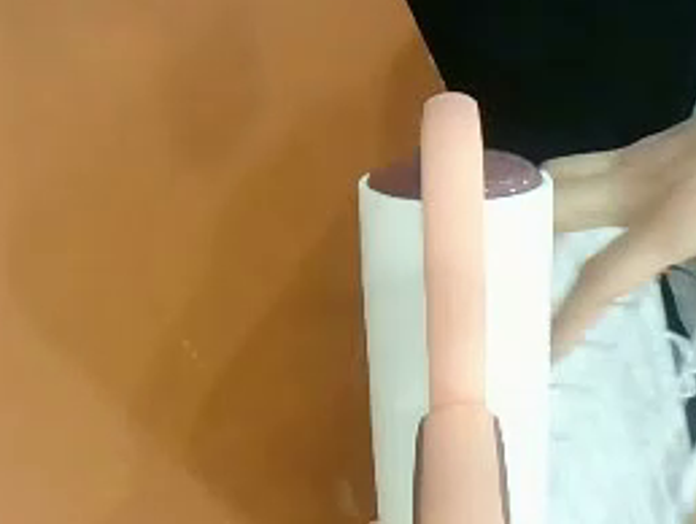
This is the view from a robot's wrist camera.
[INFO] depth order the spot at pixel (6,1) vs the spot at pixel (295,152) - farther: the spot at pixel (295,152)
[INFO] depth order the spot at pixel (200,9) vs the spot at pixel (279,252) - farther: the spot at pixel (279,252)
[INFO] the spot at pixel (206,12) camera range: 46 cm
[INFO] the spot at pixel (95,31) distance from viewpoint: 42 cm
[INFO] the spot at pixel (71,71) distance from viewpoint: 42 cm
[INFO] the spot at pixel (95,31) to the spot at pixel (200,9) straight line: 6 cm
